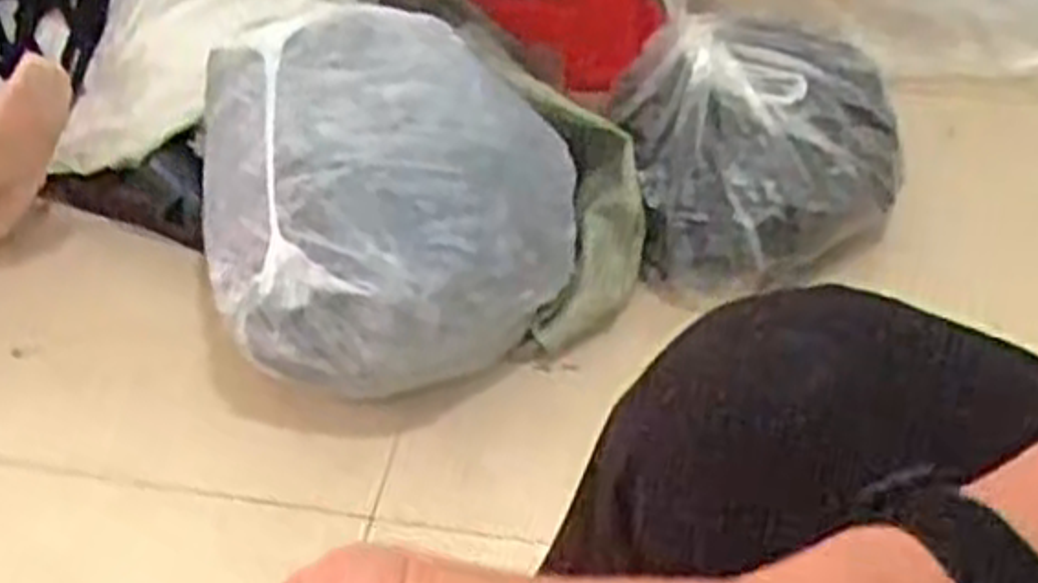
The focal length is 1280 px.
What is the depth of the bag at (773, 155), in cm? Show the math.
Endpoints: (612, 116), (896, 116)
Real span ≈ 23.1 cm
Span in the image = 896 − 612 = 284 px
Depth = focal length × real span ÷ span in the image = 1280 × 23.1 ÷ 284 = 104.1 cm
